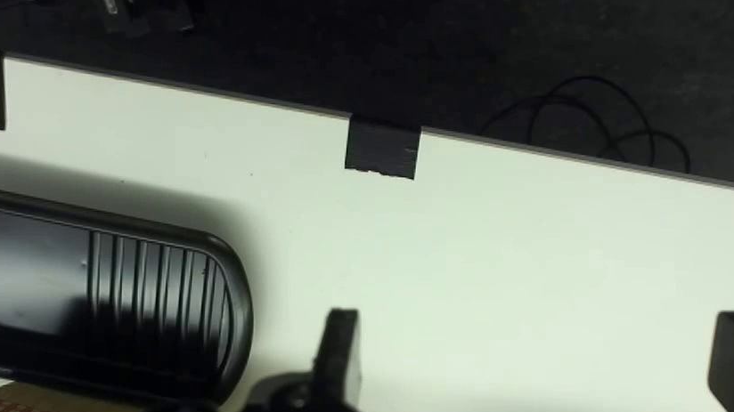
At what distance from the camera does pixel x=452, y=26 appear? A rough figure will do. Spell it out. Forty-seven inches
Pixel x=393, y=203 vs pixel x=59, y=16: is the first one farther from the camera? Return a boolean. False
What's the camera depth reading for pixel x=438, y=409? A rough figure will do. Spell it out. Twenty inches
